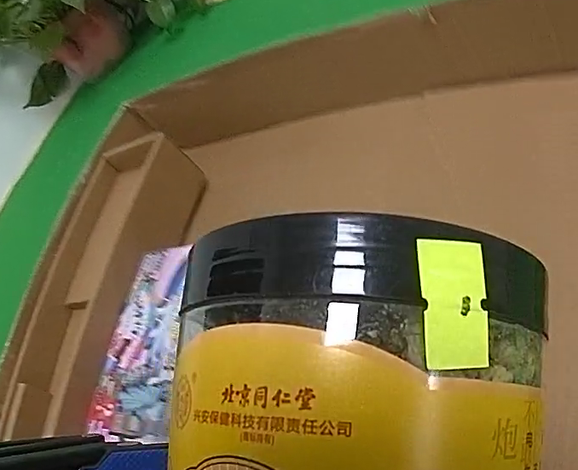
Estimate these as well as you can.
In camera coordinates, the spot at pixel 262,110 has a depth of 43.3 cm.
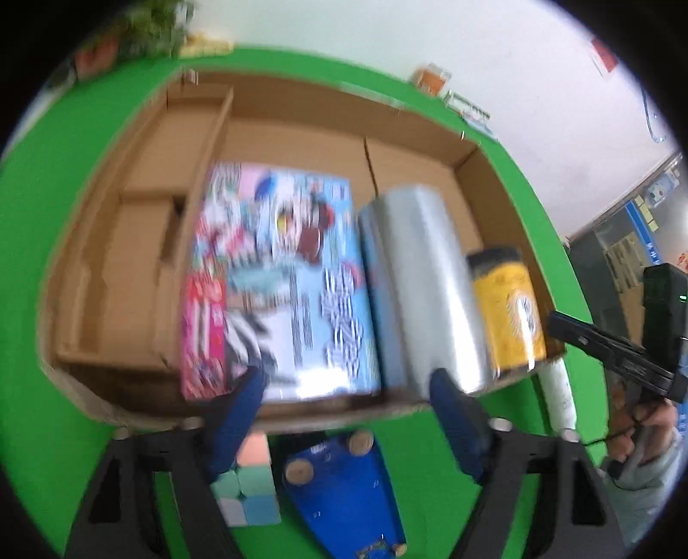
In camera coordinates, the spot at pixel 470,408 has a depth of 7.9 cm.
